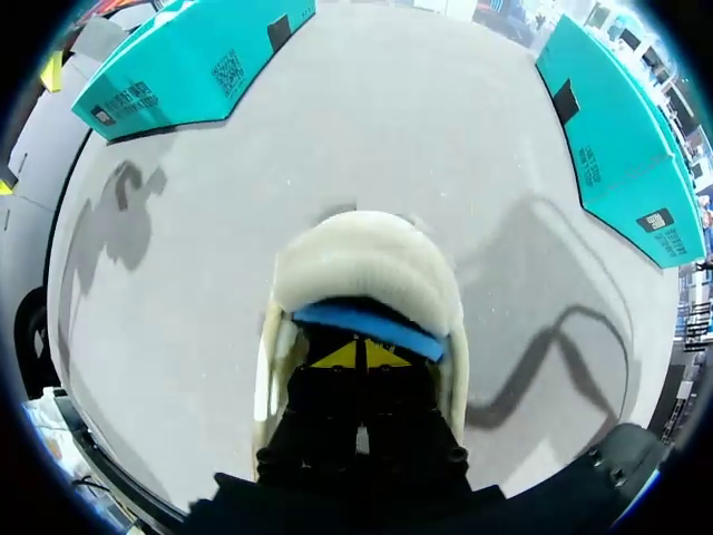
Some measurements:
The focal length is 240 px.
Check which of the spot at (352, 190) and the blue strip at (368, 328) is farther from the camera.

the spot at (352, 190)

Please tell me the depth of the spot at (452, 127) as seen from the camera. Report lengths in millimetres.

about 186 millimetres

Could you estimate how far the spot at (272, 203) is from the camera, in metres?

about 0.174 metres

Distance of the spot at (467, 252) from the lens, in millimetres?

about 166 millimetres

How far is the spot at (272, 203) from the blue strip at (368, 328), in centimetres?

about 13.2 centimetres

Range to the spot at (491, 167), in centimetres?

about 17.8 centimetres

